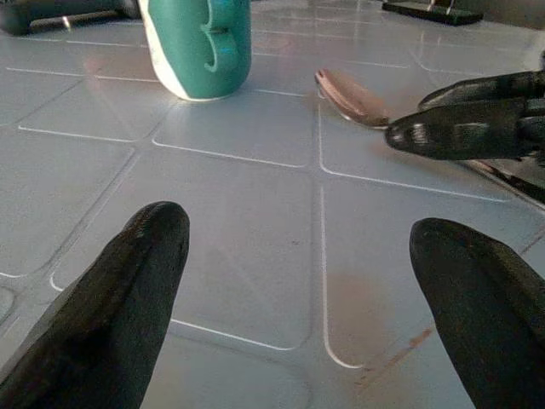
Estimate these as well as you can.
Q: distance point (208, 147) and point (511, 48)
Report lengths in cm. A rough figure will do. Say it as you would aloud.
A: forty-one centimetres
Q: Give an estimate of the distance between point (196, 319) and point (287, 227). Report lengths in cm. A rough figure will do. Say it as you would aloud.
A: six centimetres
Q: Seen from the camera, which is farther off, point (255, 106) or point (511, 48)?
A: point (511, 48)
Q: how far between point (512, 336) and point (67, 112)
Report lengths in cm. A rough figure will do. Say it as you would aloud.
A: twenty-nine centimetres
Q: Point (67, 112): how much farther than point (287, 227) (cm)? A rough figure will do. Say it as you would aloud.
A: ten centimetres
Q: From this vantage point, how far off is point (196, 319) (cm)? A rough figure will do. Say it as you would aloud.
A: twelve centimetres
